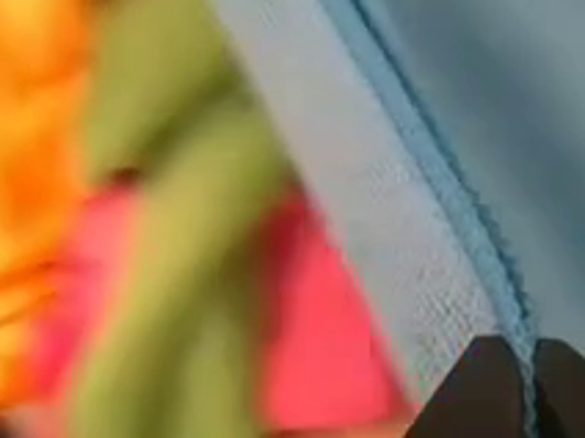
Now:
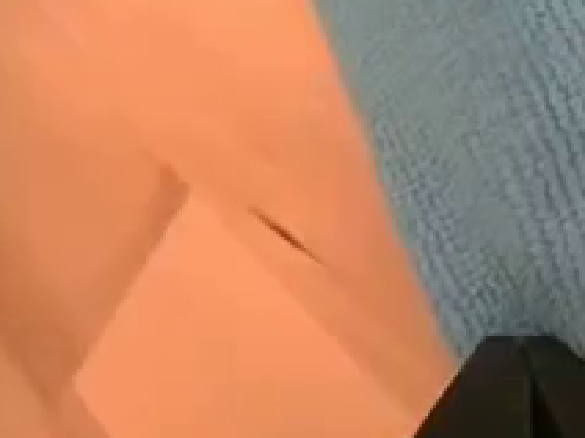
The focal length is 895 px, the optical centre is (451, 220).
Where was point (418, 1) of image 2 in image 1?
out of view
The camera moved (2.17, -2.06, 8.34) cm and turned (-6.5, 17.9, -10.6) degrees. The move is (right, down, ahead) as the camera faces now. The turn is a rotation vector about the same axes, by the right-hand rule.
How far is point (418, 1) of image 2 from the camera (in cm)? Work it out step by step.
Match in image 1: out of view, so can't triangulate
Depth ≈ 11.2 cm
